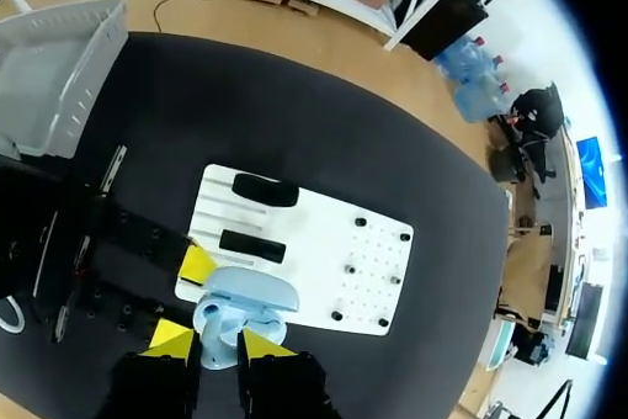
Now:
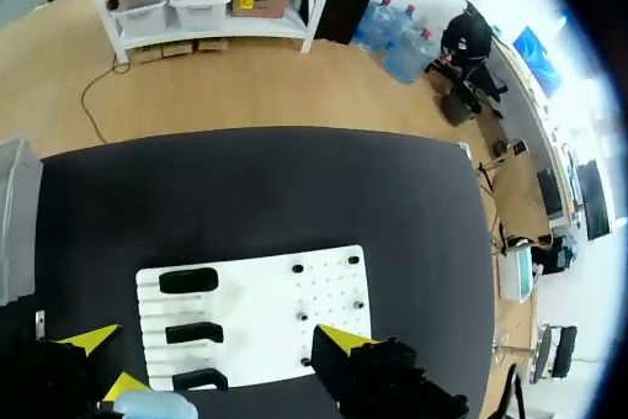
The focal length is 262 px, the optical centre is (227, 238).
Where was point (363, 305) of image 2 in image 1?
[399, 282]
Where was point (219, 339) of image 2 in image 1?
[277, 258]
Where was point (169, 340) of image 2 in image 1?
[220, 244]
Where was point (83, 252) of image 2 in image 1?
[149, 129]
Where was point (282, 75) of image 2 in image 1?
[359, 60]
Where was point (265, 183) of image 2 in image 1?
[352, 135]
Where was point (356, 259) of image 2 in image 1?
[407, 237]
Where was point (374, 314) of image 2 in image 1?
[403, 296]
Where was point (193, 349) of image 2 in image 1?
[238, 265]
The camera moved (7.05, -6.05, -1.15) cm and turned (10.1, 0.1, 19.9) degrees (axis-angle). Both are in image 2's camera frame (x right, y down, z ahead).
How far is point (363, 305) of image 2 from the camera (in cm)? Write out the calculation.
Same point in image 1: (399, 282)
Lens distortion: too large to triangulate
Depth by eye ≈ 29.7 cm
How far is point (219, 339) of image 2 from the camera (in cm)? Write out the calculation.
Same point in image 1: (277, 258)
Lens distortion: small
Without the rotation = (277, 258) rotated by (-10.1, -0.1, -19.9) degrees = (290, 286)
Disparity in x = 290 − 219 = 71 px
Pixels from centre = 290 − 227 = 63 px
Depth = (focal length × move right − pixels from centre × move ahead) ÷ disparity = (262 × 7.05 − 63 × (-1.15)) ÷ 71 = (1847.1 − (-72.45)) ÷ 71 = 1919.55 ÷ 71 = 27.0 cm
